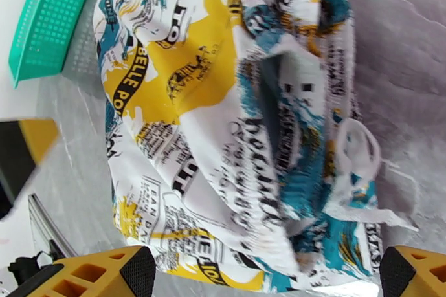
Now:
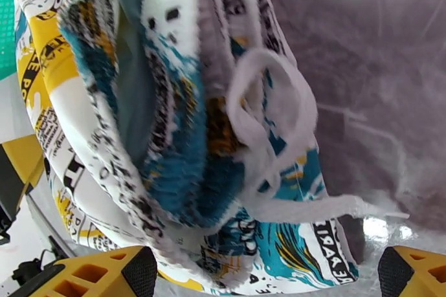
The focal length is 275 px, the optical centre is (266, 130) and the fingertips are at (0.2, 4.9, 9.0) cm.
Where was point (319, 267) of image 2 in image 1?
[362, 260]
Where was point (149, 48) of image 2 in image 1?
[283, 103]
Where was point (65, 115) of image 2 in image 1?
[197, 133]
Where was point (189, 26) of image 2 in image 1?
[320, 98]
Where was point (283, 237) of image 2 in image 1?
[344, 237]
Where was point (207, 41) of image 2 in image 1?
[325, 109]
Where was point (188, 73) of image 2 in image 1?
[317, 125]
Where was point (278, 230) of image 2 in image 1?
[342, 231]
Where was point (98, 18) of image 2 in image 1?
[254, 74]
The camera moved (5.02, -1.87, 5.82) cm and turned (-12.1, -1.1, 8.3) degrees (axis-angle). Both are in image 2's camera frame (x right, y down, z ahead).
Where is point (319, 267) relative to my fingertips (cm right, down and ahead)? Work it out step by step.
Match in image 1: (362, 260)
Lens distortion: too large to triangulate
Estimated depth ≈ 10.3 cm
Right of the camera ≈ 2.2 cm
Down from the camera ≈ 5.8 cm
Offset = (right, down, depth) - fingertips = (2.2, 5.8, 10.3) - (0.2, 4.9, 9.0) = (2.0, 0.9, 1.3) cm
Between the fingers? maybe
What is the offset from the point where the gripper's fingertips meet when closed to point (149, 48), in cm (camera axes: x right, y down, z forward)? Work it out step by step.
Match in image 1: (283, 103)
Lens distortion: too large to triangulate
Estimated depth ≈ 8.9 cm
Right of the camera ≈ -4.2 cm
Down from the camera ≈ -3.0 cm
Offset = (right, down, depth) - fingertips = (-4.2, -3.0, 8.9) - (0.2, 4.9, 9.0) = (-4.4, -7.9, -0.1) cm
Between the fingers? no
